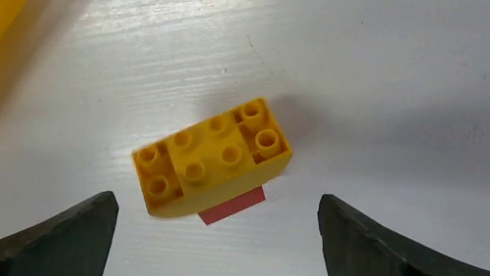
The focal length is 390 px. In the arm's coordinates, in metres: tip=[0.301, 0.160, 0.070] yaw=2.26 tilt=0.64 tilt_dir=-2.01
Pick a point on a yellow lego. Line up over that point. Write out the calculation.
Yellow lego: at (223, 157)
Where the gripper would land: (220, 197)
Error right in the picture ≈ 0.002 m
Error up in the picture ≈ 0.018 m
Picture right, in the arm's axes = (cos(yaw), sin(yaw)) = (cos(2.26), sin(2.26)) = (-0.636, 0.772)
Picture up, in the arm's axes = (-sin(yaw), cos(yaw)) = (-0.772, -0.636)
Move = error right * picture right + error up * picture up = 0.002 * (-0.636, 0.772) + 0.018 * (-0.772, -0.636) = (-0.015, -0.010) m
Goal = tip + move = (0.301, 0.160) + (-0.015, -0.010) = (0.286, 0.150) m
Length of the move = sqrt((-0.015)^2 + (-0.010)^2) = 0.018 m
Already lined up (within 0.02 m)? 0.018 < 0.02, so yes
